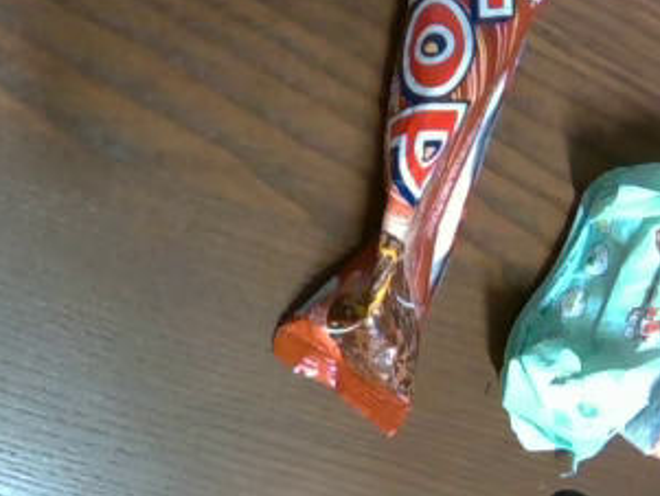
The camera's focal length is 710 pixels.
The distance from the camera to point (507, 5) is 22.7cm.
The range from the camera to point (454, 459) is 29.0cm.
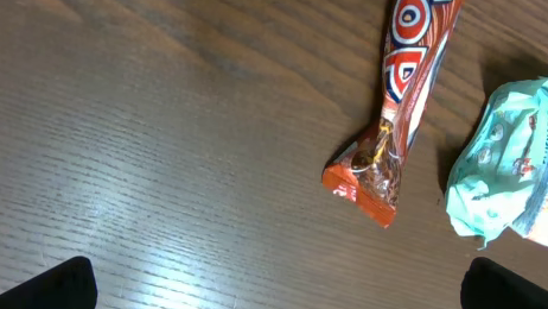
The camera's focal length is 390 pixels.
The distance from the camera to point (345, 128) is 25.4cm.
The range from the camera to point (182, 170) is 24.3cm.
